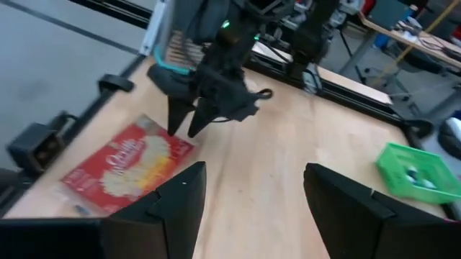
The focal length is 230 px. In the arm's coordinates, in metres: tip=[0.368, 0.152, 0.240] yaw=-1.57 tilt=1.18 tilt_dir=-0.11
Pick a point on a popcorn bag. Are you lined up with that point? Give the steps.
Popcorn bag: pixel (138, 160)
Spot straight below the gripper: below the image
Offset right in the image ≈ -0.094 m
Offset up in the image ≈ 0.151 m
Image right, in the arm's axes = (cos(yaw), sin(yaw)) = (cos(-1.57), sin(-1.57)) = (0.001, -1.000)
Image up, in the arm's axes = (-sin(yaw), cos(yaw)) = (1.000, 0.001)
Move = offset right · image right + offset up · image up = -0.094 · (0.001, -1.000) + 0.151 · (1.000, 0.001) = (0.151, 0.094) m
Goal = tip + move = (0.368, 0.152) + (0.151, 0.094) = (0.519, 0.246) m
Distance to move = √(0.151² + 0.094²) = 0.178 m
Lined up (within 0.02 m)? 0.178 ≥ 0.02, so no
